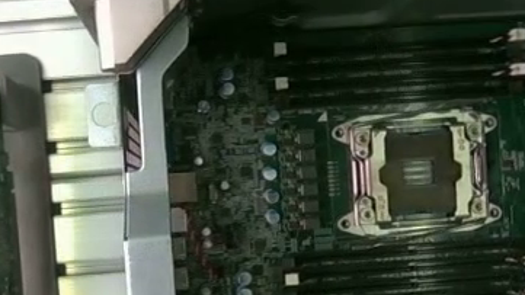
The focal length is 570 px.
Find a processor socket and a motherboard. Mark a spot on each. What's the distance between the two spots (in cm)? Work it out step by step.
Processor socket: at (416, 163), depth ≈ 35.3 cm
Motherboard: at (407, 214), depth ≈ 35.4 cm
Gap across the image ≈ 3.2 cm
Depth gap = 35.4 - 35.3 = 0.1 cm
Total distance = √(gap across the image² + depth gap²) = √(3.2² + 0.1²) = 3.2 cm
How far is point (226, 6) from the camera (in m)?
0.292
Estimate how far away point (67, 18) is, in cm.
37.2
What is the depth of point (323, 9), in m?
0.326
